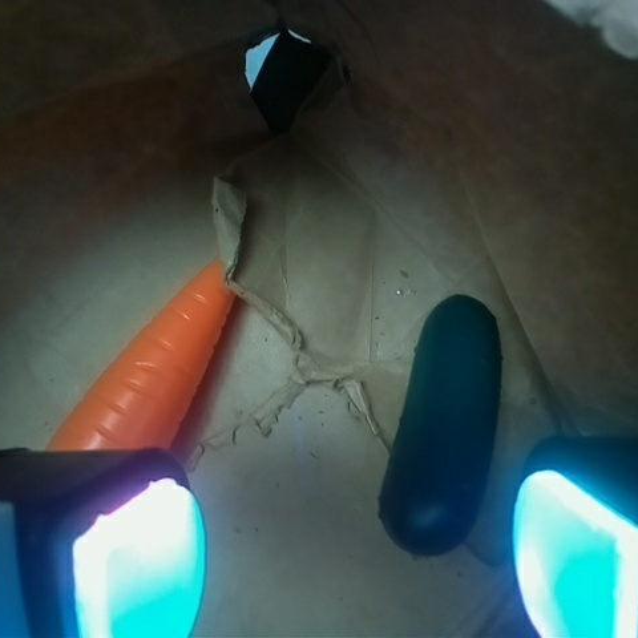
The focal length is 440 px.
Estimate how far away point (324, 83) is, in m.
0.12
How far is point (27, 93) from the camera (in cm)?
8.4
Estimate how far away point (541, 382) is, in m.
0.13
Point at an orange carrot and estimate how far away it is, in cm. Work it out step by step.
Pixel: (134, 406)
Endpoints: (125, 348), (191, 398)
Span in pixels = √((191 − 125)² + (398 − 348)²) = 83 px
True span ≈ 2.2 cm
Depth = focal length × true span ÷ span in pixels = 440 × 2.2 ÷ 83 = 11.7 cm
